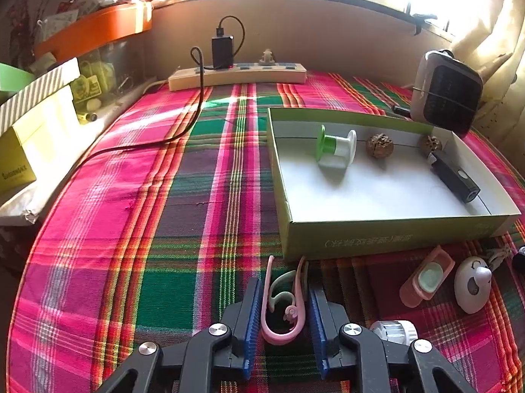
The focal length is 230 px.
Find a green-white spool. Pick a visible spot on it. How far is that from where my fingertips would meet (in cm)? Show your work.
Where the fingertips would meet: at (283, 286), depth: about 13.1 cm
Green-white spool: at (336, 145), depth: about 19.2 cm
Forward = object depth - fingertip depth = 19.2 - 13.1 = 6.1 cm
Right of the fingertips: about 4.7 cm
Down from the fingertips: about -10.5 cm
Straight-line distance = sqrt(forward^2 + right^2 + down^2) = sqrt(6.1^2 + 4.7^2 + (-10.5)^2) = 13.0 cm
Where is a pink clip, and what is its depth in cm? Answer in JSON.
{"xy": [283, 309], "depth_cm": 11.6}
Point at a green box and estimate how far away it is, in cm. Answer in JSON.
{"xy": [397, 233], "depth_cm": 13.1}
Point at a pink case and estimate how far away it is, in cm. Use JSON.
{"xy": [427, 277], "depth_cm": 11.5}
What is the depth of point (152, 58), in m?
0.41
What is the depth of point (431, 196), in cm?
19.2
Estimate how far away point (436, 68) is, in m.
0.22
